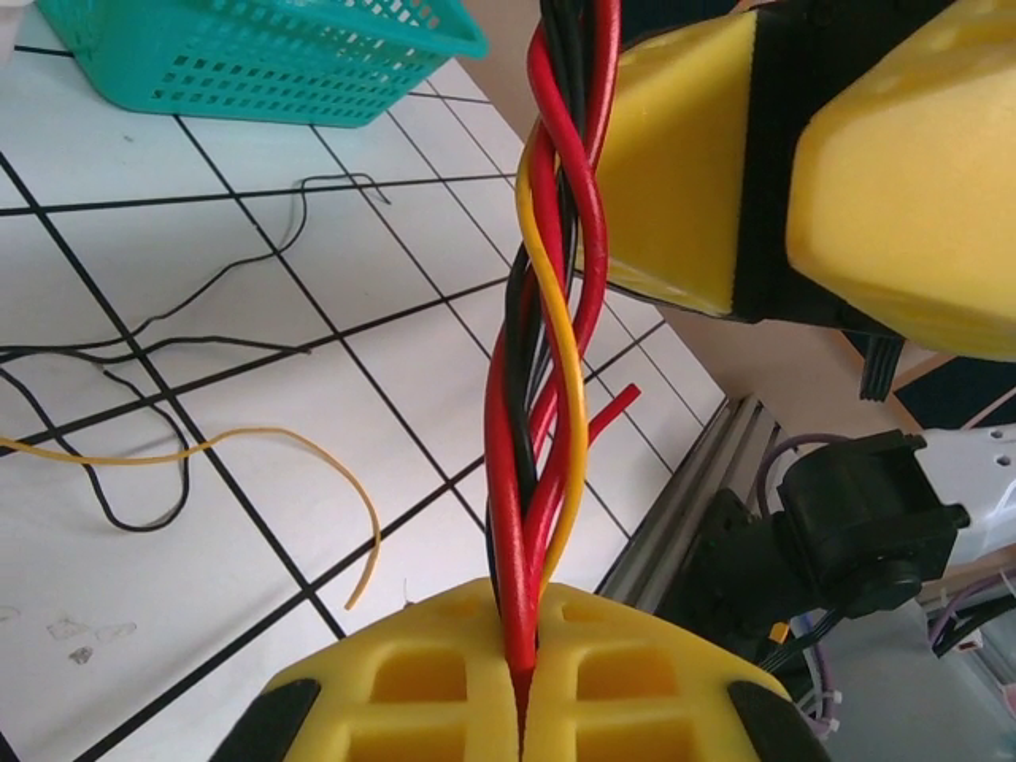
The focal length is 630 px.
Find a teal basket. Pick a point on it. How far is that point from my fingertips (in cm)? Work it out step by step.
Where the fingertips would meet: at (514, 613), depth ~ 9.4 cm
Teal basket: at (308, 62), depth ~ 35.5 cm
Forward = object depth - fingertip depth = 35.5 - 9.4 = 26.1 cm
Right of the fingertips ~ -11.3 cm
Down from the fingertips ~ -21.8 cm
Distance = sqrt(forward**2 + right**2 + down**2) = sqrt(26.1**2 + (-11.3)**2 + (-21.8)**2) = 35.8 cm
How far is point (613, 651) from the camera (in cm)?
7.2
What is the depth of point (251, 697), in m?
0.217
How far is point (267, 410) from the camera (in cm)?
28.5
